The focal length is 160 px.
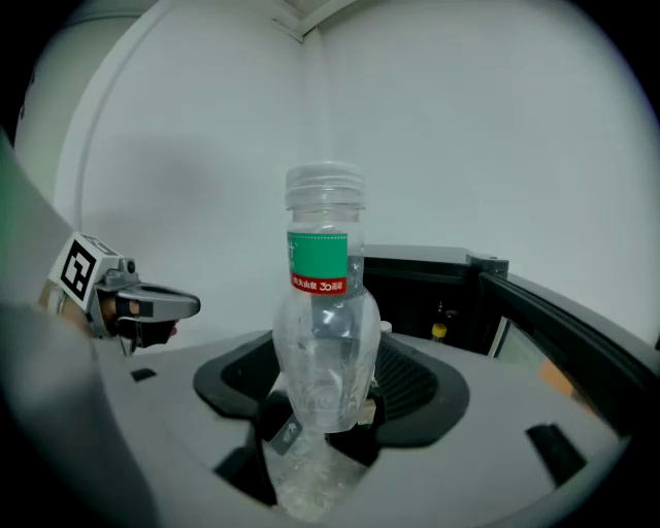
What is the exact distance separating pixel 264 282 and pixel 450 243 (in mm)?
757

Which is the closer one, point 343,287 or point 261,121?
point 343,287

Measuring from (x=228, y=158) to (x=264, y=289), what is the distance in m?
0.569

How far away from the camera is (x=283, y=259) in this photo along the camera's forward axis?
72.9cm

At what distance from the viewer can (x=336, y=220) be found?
0.066 meters

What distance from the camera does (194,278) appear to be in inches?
17.25

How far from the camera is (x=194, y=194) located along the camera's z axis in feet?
1.359

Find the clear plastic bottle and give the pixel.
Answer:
[325,341]

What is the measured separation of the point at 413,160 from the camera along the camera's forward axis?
1.594 feet

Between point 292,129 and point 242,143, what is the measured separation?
322 mm

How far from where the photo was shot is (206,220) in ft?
1.509

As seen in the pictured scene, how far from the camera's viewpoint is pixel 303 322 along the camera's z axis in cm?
6.9

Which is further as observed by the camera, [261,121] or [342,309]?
[261,121]

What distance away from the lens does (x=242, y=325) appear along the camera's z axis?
58.0cm

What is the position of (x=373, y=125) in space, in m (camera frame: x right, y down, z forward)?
(0.192, -0.578, 0.536)

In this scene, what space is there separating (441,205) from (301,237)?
594 millimetres

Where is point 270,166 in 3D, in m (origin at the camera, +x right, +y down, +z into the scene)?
(-0.271, -0.427, 0.632)

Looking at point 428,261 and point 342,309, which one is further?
point 428,261
